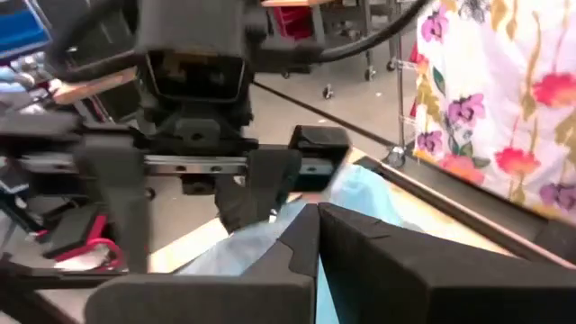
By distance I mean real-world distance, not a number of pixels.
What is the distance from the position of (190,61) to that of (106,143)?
5.7 centimetres

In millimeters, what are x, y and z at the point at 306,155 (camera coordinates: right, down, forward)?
(11, -5, 183)

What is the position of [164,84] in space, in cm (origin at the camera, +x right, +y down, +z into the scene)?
(-6.4, -4.1, 14.9)

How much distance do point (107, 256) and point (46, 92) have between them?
4.520 feet

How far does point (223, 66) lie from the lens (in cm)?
13.9

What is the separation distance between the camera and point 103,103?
2957mm

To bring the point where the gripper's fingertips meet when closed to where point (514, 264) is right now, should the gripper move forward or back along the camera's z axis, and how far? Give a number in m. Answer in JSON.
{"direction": "back", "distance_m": 0.063}

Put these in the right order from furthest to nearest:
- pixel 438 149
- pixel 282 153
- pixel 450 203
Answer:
1. pixel 438 149
2. pixel 450 203
3. pixel 282 153

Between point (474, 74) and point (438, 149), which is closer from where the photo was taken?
point (474, 74)

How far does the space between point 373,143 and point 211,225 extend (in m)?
1.818

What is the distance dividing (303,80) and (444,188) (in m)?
2.661

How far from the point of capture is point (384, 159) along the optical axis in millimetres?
2099

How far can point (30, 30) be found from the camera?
10.722ft

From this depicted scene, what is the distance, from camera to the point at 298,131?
17.8 centimetres

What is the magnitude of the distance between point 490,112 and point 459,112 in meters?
0.139

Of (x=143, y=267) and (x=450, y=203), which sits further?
(x=450, y=203)

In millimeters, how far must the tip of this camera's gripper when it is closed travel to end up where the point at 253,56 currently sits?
83

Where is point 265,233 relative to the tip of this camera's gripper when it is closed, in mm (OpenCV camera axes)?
(-22, 16, 35)

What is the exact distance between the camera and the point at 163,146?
164mm

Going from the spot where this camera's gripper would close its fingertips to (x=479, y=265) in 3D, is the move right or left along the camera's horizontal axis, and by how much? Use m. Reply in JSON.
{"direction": "right", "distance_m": 0.020}

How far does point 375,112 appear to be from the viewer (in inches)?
107.08

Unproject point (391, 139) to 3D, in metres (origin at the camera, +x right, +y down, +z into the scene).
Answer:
(0.817, -0.196, 2.307)

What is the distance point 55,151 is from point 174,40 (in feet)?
0.291

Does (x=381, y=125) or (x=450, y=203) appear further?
(x=381, y=125)

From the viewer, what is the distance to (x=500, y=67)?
1.130m

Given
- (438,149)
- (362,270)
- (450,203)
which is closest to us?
(362,270)

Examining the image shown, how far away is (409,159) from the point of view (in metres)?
1.922
